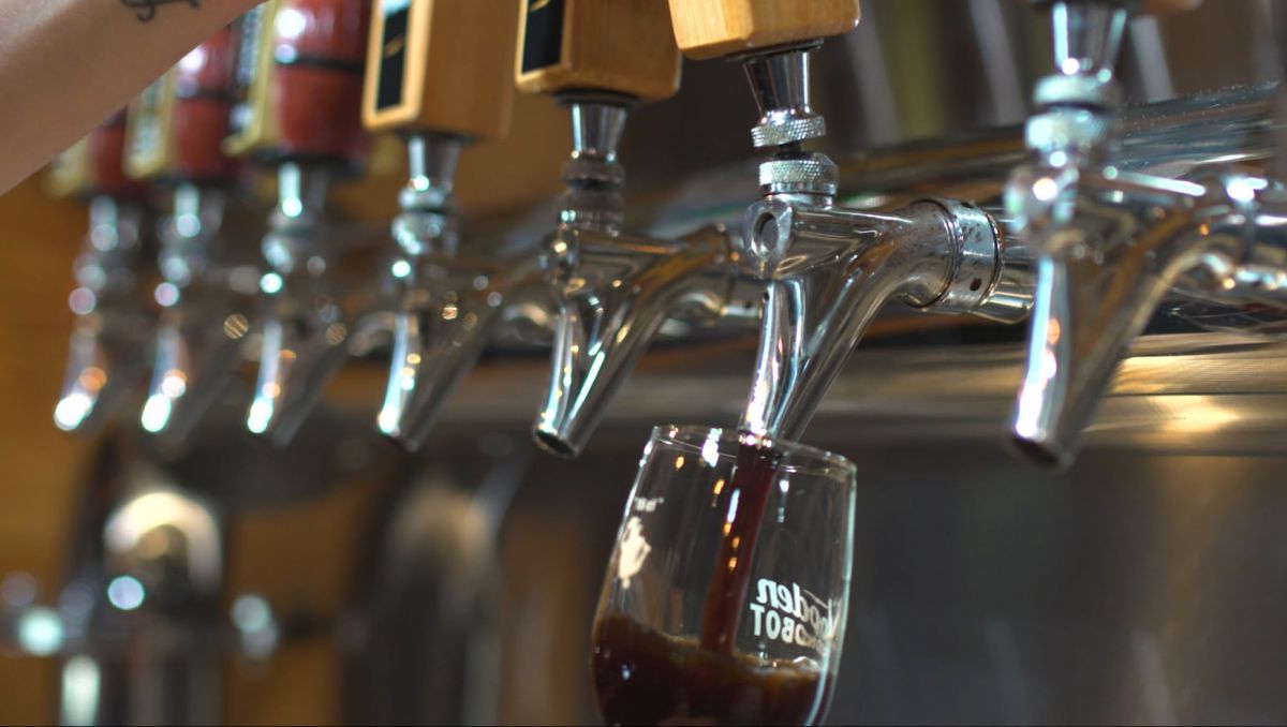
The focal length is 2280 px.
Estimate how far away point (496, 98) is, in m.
0.903
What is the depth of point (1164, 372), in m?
0.791
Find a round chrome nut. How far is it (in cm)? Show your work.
Location: (799, 175)
Edge pixels: (759, 176), (839, 174)
Apparent size = √((839 - 759)² + (176 - 174)²) = 80 px
Actual size ≈ 2.5 cm
Depth = focal length · actual size / apparent size = 2280 · 2.5 / 80 = 71.2 cm
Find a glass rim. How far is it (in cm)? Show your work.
Location: (736, 438)
Edge pixels: (654, 427), (857, 469)
Apparent size = √((857 - 654)² + (469 - 427)²) = 207 px
Actual size ≈ 6.2 cm
Depth = focal length · actual size / apparent size = 2280 · 6.2 / 207 = 68.3 cm
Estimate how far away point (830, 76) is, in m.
0.957
